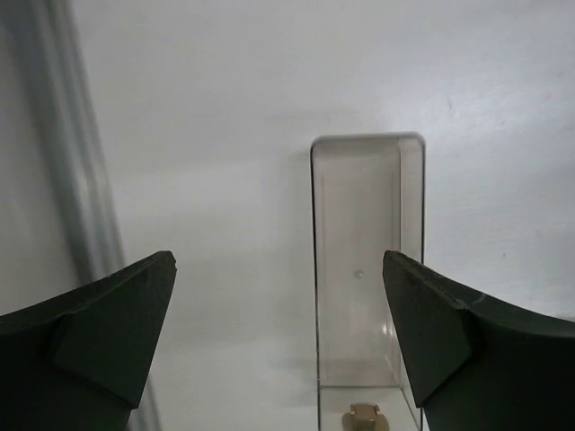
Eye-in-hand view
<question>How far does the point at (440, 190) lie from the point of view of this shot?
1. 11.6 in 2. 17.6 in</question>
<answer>1</answer>
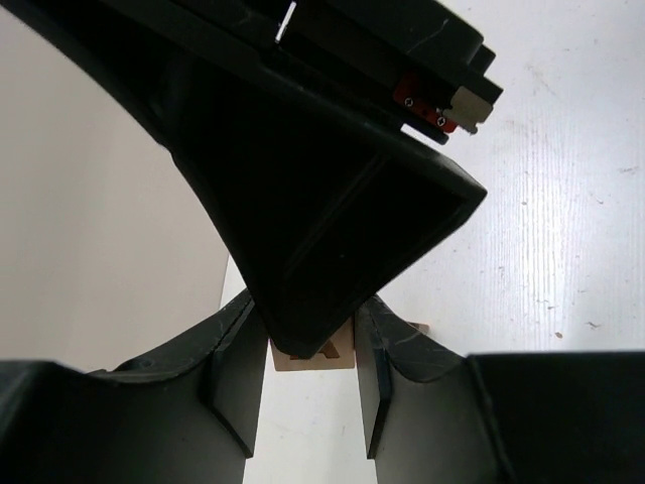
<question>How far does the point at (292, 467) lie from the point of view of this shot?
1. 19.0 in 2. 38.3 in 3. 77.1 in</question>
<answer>1</answer>
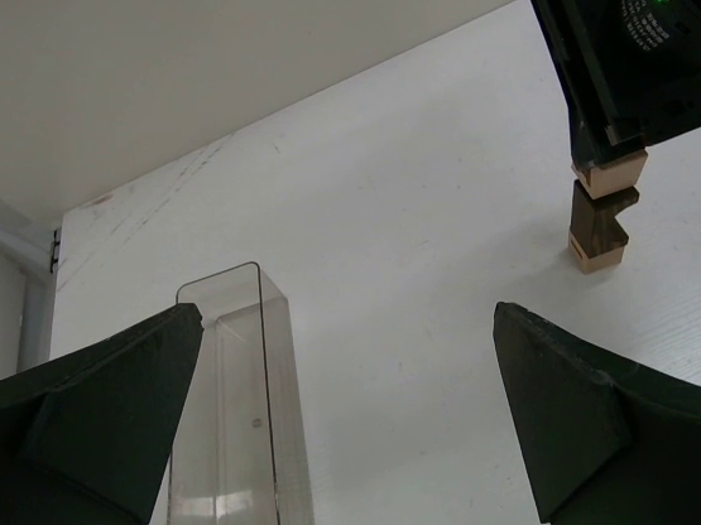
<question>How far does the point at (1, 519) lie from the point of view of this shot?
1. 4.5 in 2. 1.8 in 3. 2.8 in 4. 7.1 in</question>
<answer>3</answer>
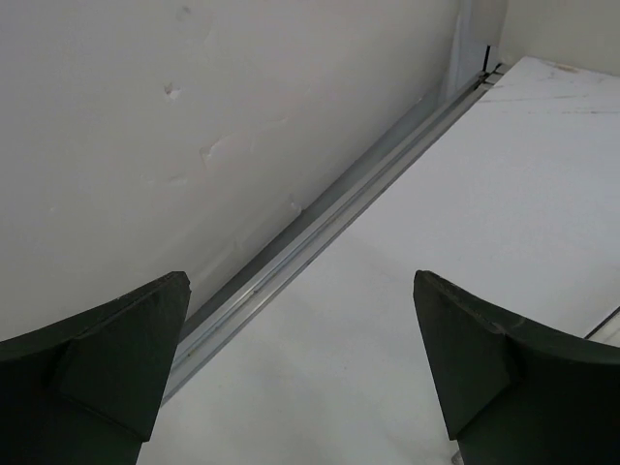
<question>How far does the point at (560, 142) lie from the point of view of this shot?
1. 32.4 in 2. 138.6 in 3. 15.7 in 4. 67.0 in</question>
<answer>3</answer>
